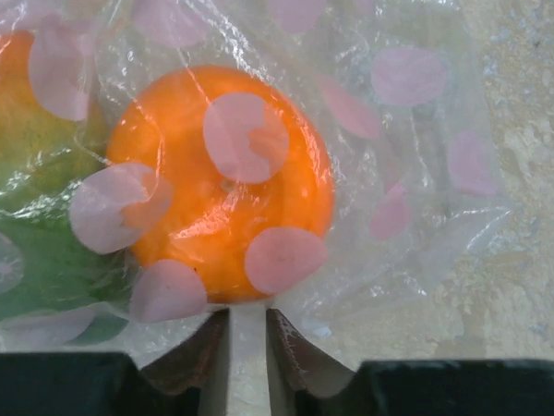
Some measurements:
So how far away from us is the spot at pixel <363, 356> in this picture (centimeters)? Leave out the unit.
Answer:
20.3
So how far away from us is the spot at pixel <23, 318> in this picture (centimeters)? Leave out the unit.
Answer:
10.7
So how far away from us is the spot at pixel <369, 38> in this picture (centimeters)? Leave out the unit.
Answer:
17.8
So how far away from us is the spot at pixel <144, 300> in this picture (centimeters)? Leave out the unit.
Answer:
11.2
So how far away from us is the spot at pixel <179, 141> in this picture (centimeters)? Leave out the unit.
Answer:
10.7
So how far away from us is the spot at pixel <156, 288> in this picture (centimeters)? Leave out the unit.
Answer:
11.2
